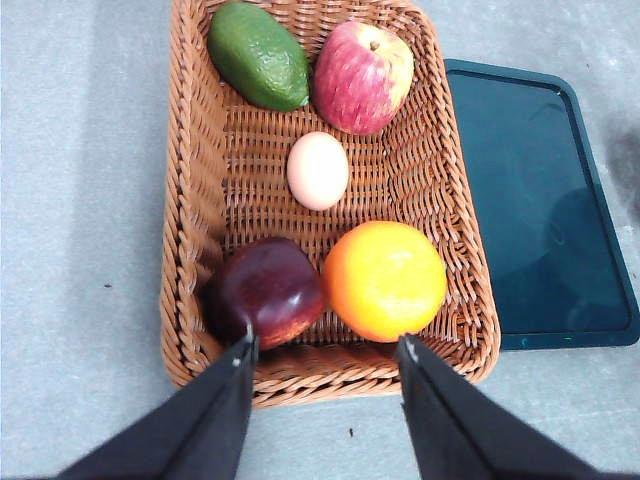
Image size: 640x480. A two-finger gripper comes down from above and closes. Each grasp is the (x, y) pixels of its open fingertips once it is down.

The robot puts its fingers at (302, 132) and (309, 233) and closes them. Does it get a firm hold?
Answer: Yes

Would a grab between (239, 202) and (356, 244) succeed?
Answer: No

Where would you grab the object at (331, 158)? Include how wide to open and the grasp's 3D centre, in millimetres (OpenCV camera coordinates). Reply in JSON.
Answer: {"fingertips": [[268, 176], [350, 186]], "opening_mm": 62, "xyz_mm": [-16, -42, 332]}

